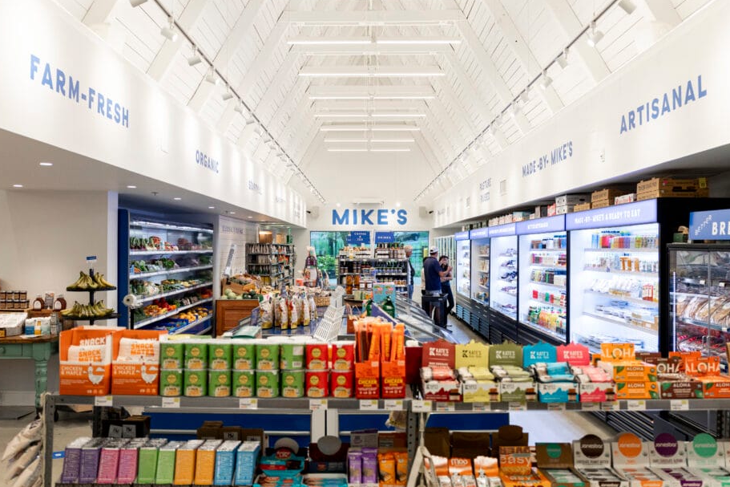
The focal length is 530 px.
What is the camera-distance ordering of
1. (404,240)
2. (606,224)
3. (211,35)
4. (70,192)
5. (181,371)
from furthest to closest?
(404,240) → (211,35) → (70,192) → (606,224) → (181,371)

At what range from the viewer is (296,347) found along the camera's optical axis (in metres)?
2.73

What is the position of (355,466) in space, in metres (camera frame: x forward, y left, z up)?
(2.75, 0.05, -1.14)

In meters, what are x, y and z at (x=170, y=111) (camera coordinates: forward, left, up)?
(5.90, 2.18, 1.48)

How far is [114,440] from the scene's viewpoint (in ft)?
9.61

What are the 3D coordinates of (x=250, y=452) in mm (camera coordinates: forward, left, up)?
(2754, 590, -1071)

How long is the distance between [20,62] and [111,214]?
3.74 meters

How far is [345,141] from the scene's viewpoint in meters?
16.4

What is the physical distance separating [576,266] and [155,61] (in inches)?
223

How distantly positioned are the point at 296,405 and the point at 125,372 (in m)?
0.90

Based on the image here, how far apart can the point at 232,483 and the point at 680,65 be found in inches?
166

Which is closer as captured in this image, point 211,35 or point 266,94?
point 211,35

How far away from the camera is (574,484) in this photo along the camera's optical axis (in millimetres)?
2668

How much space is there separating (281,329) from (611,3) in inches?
182

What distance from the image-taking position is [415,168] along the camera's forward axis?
66.8 ft

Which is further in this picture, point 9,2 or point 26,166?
point 26,166

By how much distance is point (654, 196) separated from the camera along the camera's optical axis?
4.74 metres

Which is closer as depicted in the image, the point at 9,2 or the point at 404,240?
the point at 9,2

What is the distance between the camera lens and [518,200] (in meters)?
8.53

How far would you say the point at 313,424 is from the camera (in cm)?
402

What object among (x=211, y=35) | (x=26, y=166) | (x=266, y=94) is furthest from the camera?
(x=266, y=94)

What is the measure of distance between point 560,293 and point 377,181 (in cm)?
1300

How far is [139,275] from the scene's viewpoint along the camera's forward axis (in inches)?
309
